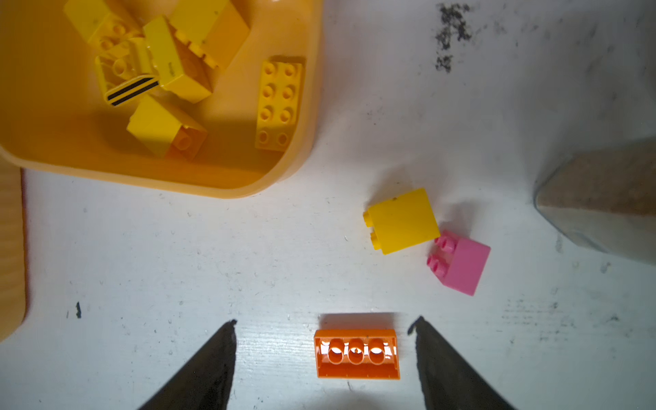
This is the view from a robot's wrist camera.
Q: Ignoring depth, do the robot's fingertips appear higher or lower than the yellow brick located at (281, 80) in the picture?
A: The robot's fingertips are lower in the picture.
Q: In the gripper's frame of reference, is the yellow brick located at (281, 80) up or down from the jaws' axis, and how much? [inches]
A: Move the gripper 3.4 in up.
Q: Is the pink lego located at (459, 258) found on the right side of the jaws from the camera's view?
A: Yes
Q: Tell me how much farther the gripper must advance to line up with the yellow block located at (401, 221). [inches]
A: Approximately 2.6 in.
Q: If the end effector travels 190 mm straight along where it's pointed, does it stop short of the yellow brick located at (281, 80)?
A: No
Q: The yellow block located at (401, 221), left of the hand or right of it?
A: Right, as far as I can tell.
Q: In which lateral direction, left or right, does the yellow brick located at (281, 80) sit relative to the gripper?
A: That's left.
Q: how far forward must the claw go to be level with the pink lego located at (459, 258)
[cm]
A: Looks like 5.3 cm.
